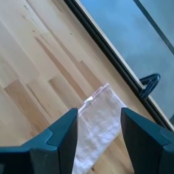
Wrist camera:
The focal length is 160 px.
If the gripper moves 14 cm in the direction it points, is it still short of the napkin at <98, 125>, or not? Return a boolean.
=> true
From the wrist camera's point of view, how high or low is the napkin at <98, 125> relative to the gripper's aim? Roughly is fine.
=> 18 cm down
